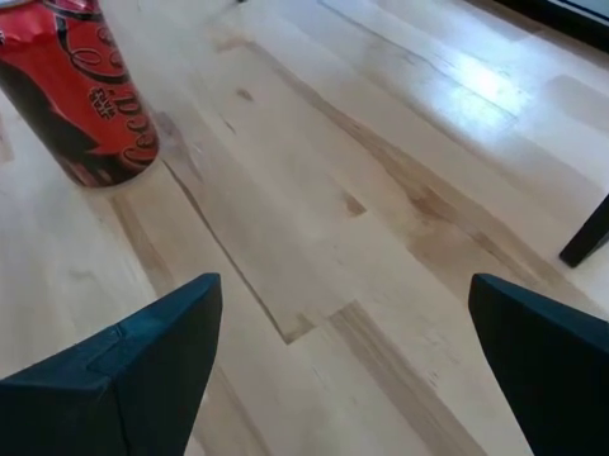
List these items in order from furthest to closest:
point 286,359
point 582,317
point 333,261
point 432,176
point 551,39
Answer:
point 551,39
point 432,176
point 333,261
point 286,359
point 582,317

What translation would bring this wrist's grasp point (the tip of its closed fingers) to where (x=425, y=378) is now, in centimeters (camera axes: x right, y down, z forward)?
(4.4, 5.4, 8.7)

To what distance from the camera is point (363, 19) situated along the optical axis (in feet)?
1.301

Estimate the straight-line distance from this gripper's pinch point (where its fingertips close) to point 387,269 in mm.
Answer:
129

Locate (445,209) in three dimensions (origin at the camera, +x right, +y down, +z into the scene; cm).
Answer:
(8.8, -1.2, 25.5)

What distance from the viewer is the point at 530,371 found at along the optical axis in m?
0.081

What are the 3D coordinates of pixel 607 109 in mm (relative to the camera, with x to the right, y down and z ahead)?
(227, -89, 298)

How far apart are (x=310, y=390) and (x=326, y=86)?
24.0 centimetres

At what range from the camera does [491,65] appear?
1.115 feet

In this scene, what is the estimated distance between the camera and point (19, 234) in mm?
266

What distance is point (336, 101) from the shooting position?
324mm

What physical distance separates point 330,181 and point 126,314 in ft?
0.481

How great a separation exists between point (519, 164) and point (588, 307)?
0.105m

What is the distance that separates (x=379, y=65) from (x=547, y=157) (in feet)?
0.513

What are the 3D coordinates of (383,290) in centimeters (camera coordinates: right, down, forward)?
(4.4, 3.4, 22.5)

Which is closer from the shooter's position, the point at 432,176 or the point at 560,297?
the point at 560,297

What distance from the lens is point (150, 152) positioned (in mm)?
283

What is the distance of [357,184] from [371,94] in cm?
9.8

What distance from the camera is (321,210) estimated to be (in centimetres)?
26.1

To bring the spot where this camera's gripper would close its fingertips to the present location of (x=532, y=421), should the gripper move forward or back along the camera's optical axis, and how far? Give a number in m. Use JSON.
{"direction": "back", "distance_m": 0.027}

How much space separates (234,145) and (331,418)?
0.197 meters

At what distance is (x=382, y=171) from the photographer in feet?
0.910

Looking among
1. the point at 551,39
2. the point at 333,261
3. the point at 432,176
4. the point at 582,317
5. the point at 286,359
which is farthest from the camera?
the point at 551,39

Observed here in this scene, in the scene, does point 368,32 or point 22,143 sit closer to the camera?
point 22,143

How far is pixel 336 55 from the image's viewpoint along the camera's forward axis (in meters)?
0.364

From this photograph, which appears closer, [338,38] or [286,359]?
[286,359]

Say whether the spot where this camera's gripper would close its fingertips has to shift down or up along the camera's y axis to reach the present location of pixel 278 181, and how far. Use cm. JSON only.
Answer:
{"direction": "up", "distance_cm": 4.9}
